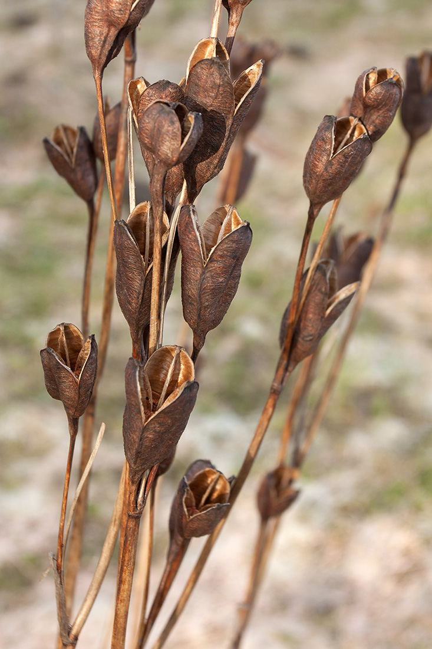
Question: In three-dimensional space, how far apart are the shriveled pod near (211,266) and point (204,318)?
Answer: approx. 18 millimetres

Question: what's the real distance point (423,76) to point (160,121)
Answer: approx. 191 millimetres

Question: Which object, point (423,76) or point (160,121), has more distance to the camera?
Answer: point (423,76)

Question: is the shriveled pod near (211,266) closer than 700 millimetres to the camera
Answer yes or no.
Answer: yes

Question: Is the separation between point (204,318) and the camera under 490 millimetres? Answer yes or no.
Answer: yes

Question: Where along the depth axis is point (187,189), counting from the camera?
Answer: approx. 306 millimetres

